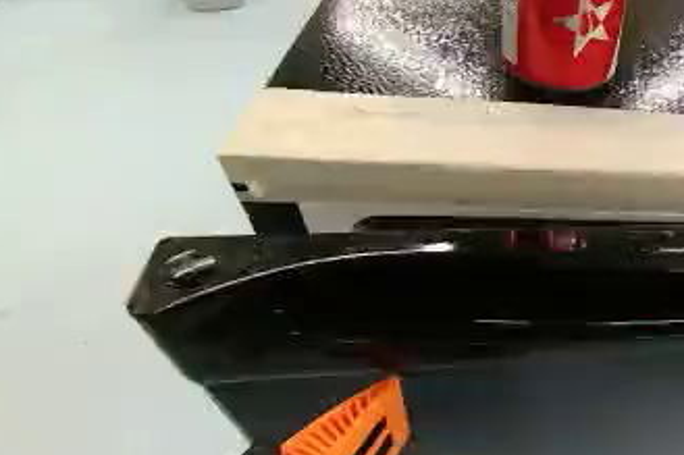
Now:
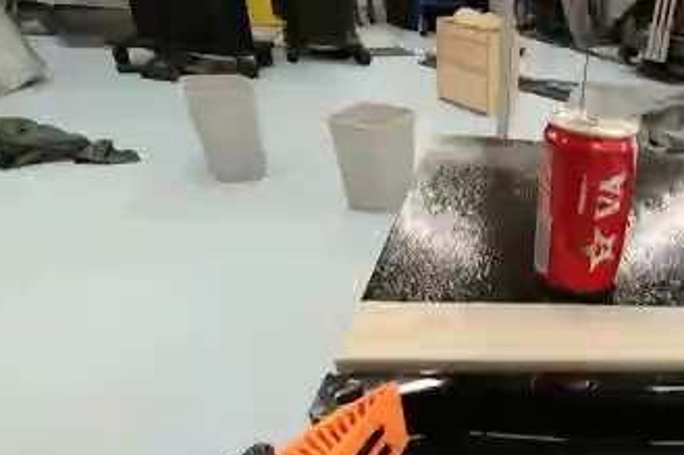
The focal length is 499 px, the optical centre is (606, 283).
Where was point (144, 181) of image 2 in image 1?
[115, 11]
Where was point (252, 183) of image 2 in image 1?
[228, 12]
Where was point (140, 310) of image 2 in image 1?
[128, 152]
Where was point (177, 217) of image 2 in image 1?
[153, 51]
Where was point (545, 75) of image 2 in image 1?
out of view
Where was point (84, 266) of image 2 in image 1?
[64, 106]
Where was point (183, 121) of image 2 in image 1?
out of view
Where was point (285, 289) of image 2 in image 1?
hidden
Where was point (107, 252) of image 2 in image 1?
[85, 90]
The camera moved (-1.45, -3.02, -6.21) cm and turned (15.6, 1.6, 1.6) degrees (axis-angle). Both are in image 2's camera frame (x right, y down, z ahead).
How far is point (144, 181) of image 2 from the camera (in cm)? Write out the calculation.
In image 1: (115, 11)
Lens distortion: too large to triangulate
Estimated depth ≈ 201.1 cm
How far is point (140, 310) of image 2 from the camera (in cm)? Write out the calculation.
In image 1: (128, 152)
Lens distortion: too large to triangulate
Estimated depth ≈ 136.8 cm
